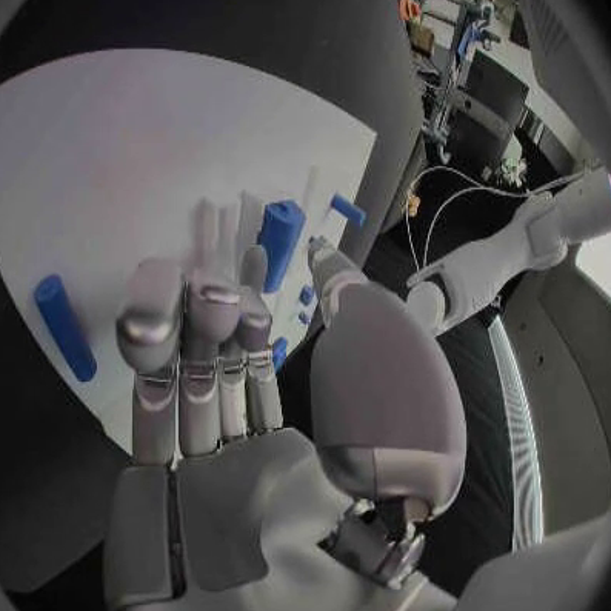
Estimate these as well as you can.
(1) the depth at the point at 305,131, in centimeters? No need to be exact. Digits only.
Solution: 15
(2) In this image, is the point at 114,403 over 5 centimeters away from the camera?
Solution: Yep
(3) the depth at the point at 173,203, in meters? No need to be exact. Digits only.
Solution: 0.09
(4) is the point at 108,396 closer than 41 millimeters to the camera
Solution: Nope
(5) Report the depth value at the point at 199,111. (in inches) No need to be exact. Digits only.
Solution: 3
